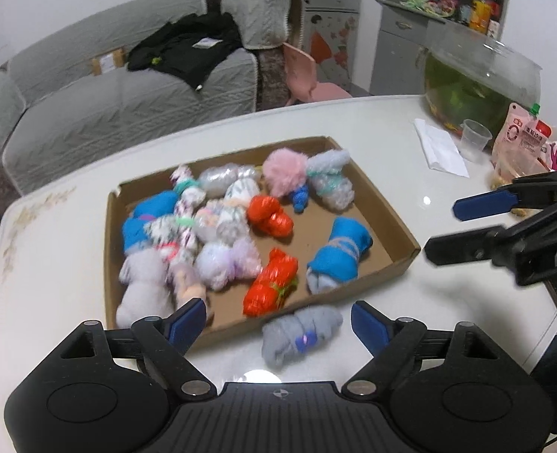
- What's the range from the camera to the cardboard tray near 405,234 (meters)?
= 0.279
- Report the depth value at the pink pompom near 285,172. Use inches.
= 13.2
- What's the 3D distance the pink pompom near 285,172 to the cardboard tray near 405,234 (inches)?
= 6.2
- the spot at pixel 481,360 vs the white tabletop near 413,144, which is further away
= white tabletop near 413,144
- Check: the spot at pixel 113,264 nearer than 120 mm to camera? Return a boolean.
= false
